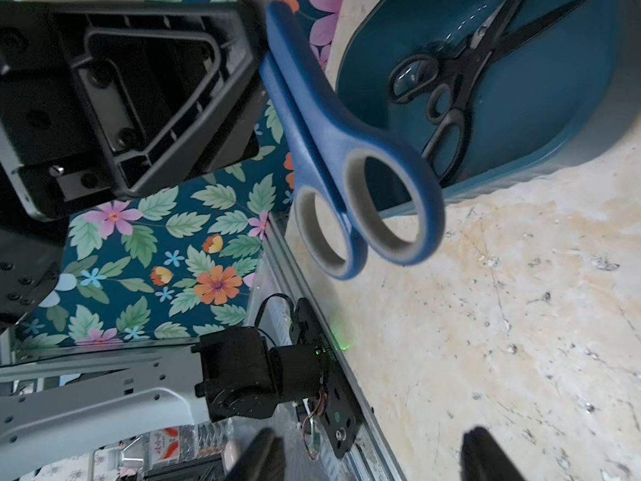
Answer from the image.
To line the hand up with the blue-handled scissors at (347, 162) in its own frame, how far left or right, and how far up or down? left 0.003 m / up 0.061 m
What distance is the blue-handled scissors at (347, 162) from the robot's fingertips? 0.067 m
